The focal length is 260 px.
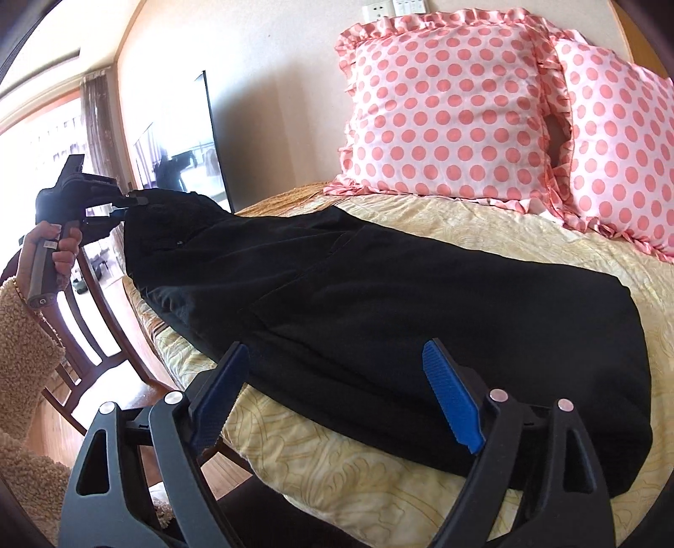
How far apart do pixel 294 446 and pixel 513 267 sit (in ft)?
0.711

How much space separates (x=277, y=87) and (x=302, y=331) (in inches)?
32.55

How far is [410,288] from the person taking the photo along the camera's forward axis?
0.221 metres

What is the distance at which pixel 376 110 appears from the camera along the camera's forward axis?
462 mm

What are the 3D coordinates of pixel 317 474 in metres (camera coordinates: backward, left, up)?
(-0.110, 0.010, -0.107)

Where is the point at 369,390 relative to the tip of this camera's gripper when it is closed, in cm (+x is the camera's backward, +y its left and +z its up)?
(-2.0, -1.9, -3.5)

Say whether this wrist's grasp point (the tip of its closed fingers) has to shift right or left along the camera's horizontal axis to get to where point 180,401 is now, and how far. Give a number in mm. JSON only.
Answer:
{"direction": "left", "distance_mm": 51}

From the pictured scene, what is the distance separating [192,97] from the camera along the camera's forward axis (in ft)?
2.515

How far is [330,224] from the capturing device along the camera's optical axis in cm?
34.0

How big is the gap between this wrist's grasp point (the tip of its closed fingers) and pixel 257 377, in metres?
0.076

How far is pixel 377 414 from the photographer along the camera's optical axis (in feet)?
0.439

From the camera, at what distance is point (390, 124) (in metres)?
0.451

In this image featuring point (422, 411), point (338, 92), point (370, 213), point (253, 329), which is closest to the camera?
point (422, 411)

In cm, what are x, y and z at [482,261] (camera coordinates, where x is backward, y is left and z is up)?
(-20.3, -12.9, 1.2)

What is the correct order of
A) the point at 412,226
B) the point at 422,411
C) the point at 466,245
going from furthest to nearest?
the point at 412,226, the point at 466,245, the point at 422,411

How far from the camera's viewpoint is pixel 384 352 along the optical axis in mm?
168

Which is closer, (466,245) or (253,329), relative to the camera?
(253,329)

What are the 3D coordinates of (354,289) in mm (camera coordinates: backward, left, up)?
(-221, -16, -12)

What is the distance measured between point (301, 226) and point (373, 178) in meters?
0.249

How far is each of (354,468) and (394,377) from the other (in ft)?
0.201

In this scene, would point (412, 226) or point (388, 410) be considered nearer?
point (388, 410)

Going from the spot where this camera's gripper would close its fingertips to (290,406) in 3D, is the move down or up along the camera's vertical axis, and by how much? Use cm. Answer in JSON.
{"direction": "down", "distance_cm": 4.5}

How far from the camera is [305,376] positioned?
16.7 centimetres

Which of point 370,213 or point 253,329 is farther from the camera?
point 370,213

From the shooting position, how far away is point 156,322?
0.247 metres

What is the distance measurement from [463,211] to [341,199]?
24.5 cm

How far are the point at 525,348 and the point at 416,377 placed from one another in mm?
92
